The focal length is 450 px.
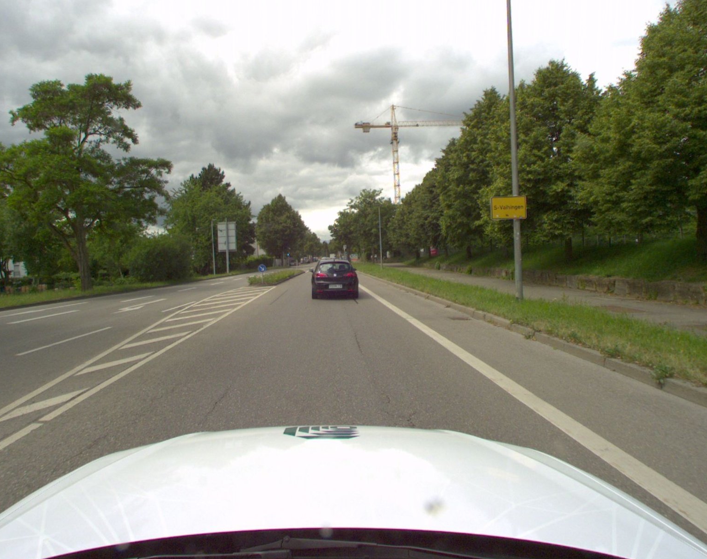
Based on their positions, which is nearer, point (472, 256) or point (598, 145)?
point (598, 145)

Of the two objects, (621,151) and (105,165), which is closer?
(621,151)

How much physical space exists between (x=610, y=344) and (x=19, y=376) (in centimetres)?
787

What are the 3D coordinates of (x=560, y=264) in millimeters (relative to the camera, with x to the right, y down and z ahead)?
(10995, -868, 25462)

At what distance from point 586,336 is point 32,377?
7.82 metres

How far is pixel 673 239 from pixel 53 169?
2715 centimetres

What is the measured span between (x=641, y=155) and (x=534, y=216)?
26.4 ft

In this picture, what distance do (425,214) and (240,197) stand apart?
98.2 ft

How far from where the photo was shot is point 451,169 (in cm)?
3514

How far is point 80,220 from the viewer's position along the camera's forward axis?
23.1 m

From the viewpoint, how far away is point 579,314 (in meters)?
8.96

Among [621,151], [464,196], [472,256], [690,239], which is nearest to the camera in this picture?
[621,151]

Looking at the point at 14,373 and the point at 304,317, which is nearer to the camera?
the point at 14,373

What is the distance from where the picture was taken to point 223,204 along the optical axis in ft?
183

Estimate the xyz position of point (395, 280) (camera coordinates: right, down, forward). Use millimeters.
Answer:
(2036, -16, 23818)

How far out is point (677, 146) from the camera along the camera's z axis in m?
13.8

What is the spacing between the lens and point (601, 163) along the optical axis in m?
16.9

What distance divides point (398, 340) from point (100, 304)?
43.4 feet

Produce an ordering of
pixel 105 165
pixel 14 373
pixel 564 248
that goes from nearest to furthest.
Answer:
1. pixel 14 373
2. pixel 105 165
3. pixel 564 248

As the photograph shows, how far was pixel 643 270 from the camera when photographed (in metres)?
18.6

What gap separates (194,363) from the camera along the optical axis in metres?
6.35

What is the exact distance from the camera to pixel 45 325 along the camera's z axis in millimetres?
10632

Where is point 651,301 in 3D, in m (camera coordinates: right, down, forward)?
(9.46, 0.66, 15.47)
